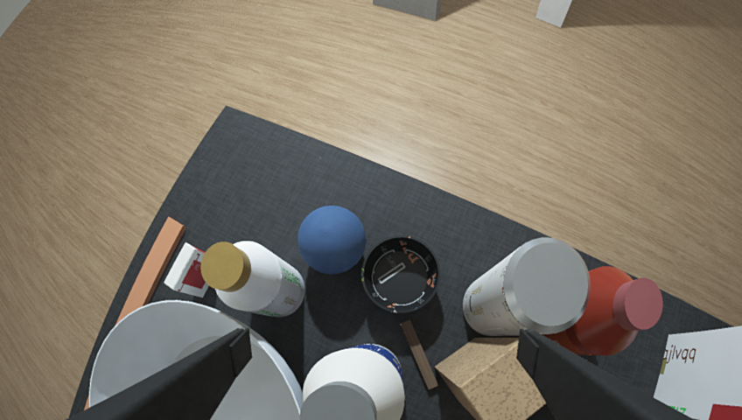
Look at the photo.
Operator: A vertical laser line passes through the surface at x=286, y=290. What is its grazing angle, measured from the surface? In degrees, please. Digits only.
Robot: 0
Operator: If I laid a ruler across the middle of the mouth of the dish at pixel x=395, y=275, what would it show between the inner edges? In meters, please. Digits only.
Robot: 0.06
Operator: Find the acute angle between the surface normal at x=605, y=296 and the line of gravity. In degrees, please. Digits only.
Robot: 57
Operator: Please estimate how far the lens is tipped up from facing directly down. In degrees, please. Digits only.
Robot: 20
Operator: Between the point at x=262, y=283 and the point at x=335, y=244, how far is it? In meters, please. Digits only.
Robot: 0.07
